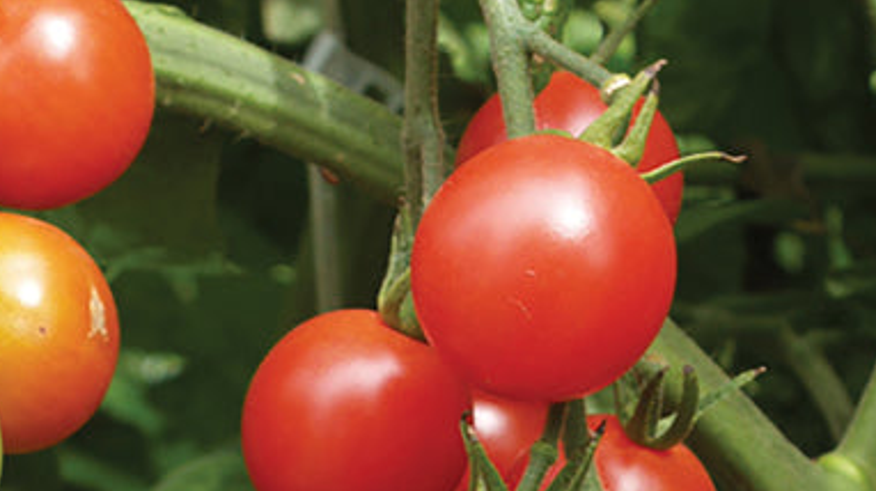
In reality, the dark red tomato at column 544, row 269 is 1.1 inches wide.
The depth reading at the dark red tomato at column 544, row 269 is 12.7 inches.
